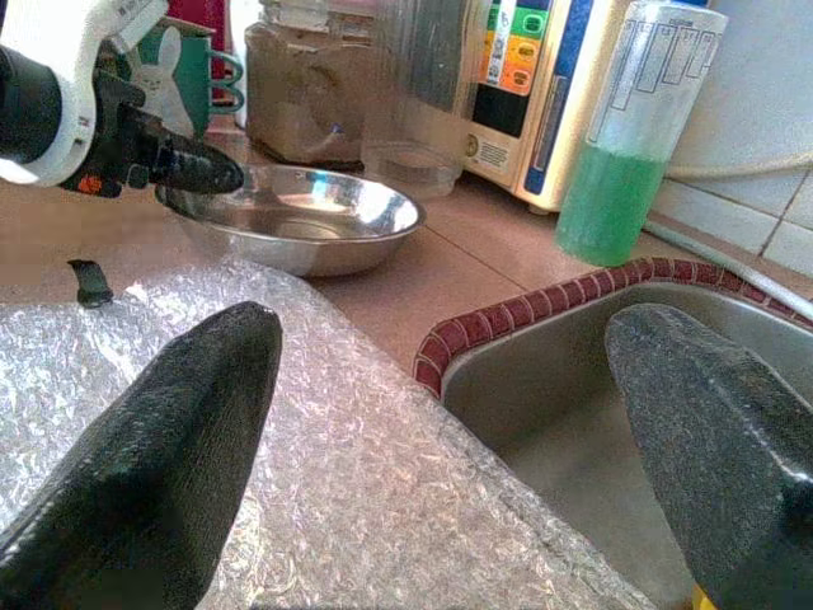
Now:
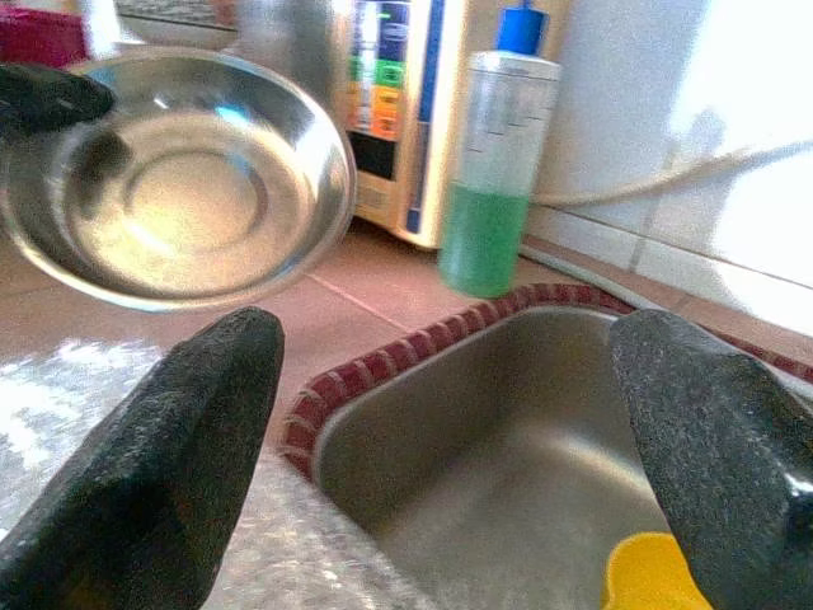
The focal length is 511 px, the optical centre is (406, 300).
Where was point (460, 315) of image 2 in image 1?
[578, 281]
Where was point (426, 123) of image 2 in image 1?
[564, 78]
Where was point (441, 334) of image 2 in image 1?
[558, 297]
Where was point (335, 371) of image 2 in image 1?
[459, 320]
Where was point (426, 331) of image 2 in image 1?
[544, 292]
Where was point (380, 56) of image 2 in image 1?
[521, 5]
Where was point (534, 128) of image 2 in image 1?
[688, 88]
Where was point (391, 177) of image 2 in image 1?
[516, 134]
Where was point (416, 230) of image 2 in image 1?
[536, 190]
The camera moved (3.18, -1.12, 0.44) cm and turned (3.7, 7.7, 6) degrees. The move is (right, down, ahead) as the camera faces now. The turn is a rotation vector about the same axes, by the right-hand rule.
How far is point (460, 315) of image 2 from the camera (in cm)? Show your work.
Same point in image 1: (578, 281)
Lens distortion: small
With the camera's turn undone = (578, 281) rotated by (-3.7, -7.7, -6) degrees = (503, 300)
Parallax in x = 503 - 460 = 43 px
Pixels from centre = 503 - 406 = 97 px
Depth = (focal length * move right - pixels from centre * move ahead) / parallax = (511 * 3.18 - 97 * 0.44) / 43 = (1624.98 - 42.68) / 43 = 1582.3 / 43 = 36.8 cm
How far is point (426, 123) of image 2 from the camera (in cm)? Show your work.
Same point in image 1: (564, 78)
Lens distortion: small
With the camera's turn undone = (564, 78) rotated by (-3.7, -7.7, -6) degrees = (468, 111)
Parallax in x = 468 - 426 = 42 px
Pixels from centre = 468 - 406 = 62 px
Depth = (focal length * move right - pixels from centre * move ahead) / parallax = (511 * 3.18 - 62 * 0.44) / 42 = (1624.98 - 27.28) / 42 = 1597.7 / 42 = 38.0 cm
